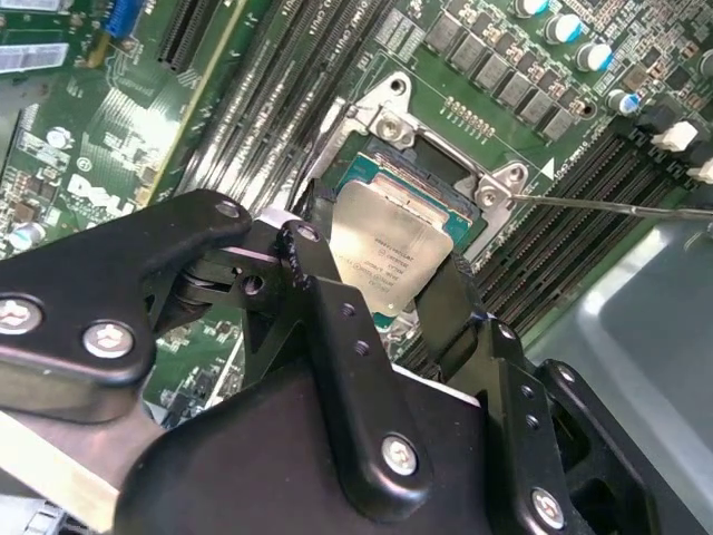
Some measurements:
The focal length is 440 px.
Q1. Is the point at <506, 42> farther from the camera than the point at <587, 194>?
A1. no

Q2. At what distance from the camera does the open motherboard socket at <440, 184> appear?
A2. 0.166 m

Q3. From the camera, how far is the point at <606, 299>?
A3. 0.189 m

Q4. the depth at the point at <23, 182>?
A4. 0.169 m

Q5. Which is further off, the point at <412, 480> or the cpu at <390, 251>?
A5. the cpu at <390, 251>

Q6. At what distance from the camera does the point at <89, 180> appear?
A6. 0.170 m

